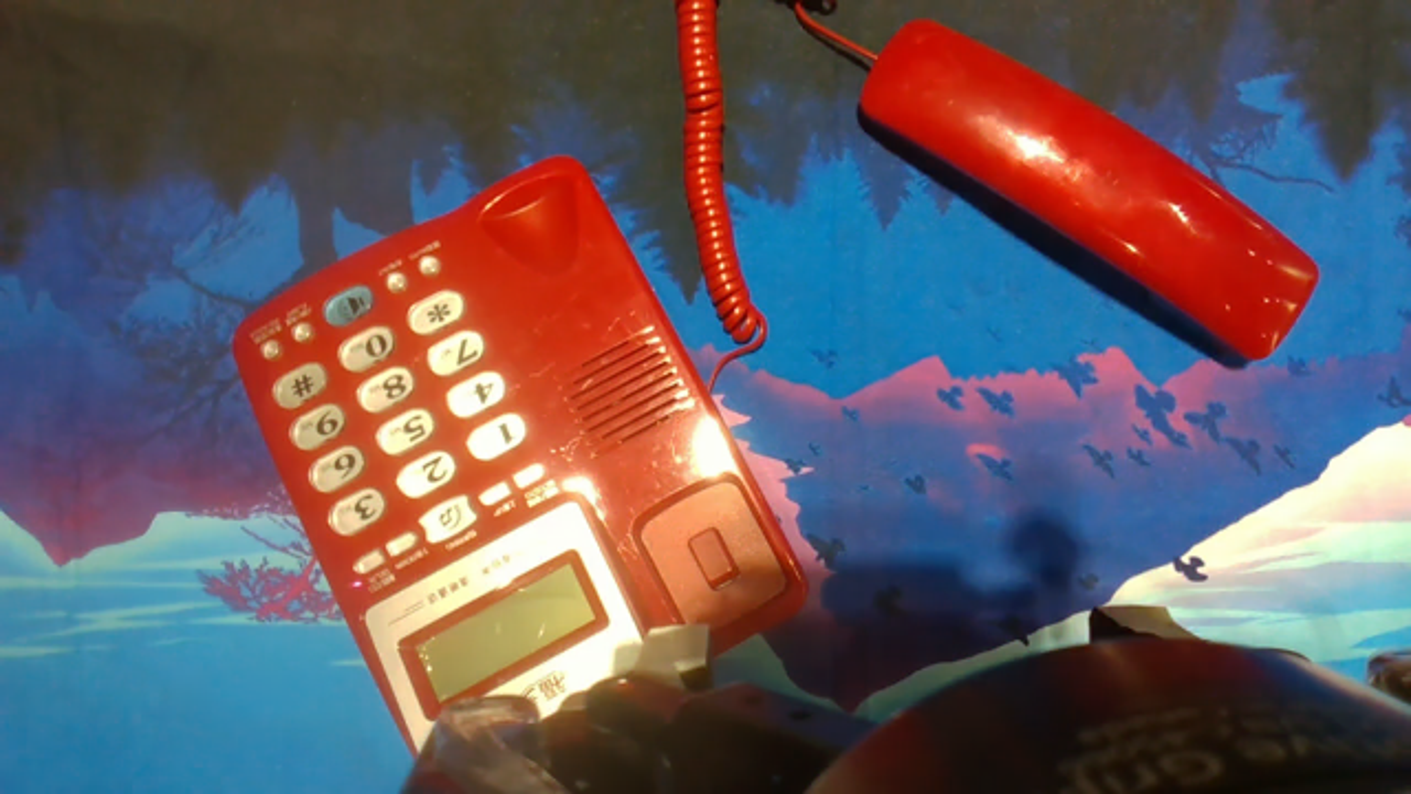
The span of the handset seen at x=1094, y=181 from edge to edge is 6 cm.
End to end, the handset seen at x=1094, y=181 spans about 19 cm.
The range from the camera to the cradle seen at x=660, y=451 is 38 cm.
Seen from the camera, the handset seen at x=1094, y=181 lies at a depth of 38 cm.
